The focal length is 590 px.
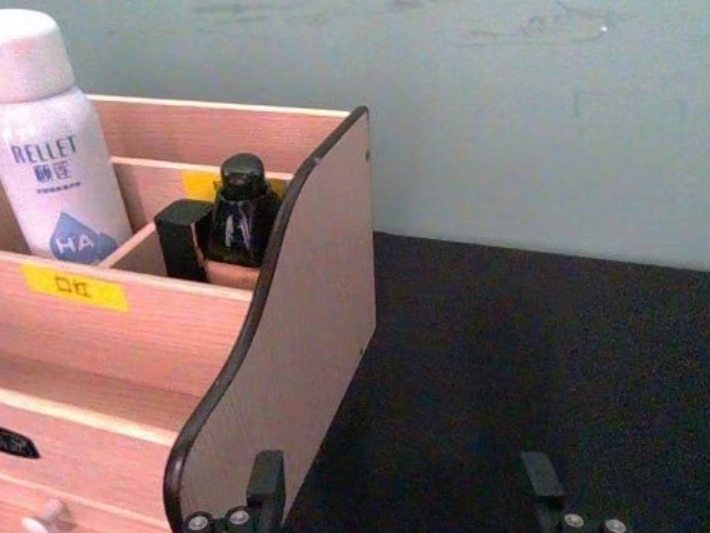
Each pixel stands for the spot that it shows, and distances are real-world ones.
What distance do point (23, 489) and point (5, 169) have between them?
131mm

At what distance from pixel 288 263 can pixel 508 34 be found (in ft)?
0.758

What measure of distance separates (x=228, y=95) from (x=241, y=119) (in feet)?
0.505

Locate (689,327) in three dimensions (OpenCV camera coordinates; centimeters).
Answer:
(20.3, 3.7, 34.5)

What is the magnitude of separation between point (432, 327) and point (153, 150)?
193 mm

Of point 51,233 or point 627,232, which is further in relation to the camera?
point 627,232

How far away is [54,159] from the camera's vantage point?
0.238m

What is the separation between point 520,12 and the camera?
0.351 metres

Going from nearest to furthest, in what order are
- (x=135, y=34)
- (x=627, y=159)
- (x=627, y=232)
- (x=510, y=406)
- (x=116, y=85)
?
(x=510, y=406) < (x=627, y=159) < (x=627, y=232) < (x=135, y=34) < (x=116, y=85)

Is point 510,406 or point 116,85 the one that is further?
point 116,85

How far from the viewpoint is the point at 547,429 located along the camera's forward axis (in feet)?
0.942

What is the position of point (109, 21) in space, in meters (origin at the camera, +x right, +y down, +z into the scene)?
(-0.182, -0.182, 0.443)

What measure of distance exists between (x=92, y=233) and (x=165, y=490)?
135 mm

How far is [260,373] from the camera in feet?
0.687

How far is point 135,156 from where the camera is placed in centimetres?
34.2

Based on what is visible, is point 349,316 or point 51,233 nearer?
point 51,233

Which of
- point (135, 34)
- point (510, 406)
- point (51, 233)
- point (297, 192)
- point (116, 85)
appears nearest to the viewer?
point (297, 192)

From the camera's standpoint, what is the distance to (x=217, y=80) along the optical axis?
0.441 m

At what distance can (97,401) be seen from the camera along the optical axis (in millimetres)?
262

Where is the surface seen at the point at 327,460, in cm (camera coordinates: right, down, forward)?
(-1.3, 9.4, 27.9)

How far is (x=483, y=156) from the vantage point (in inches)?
16.03

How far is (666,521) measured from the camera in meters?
0.242

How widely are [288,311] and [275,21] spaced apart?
0.837 feet
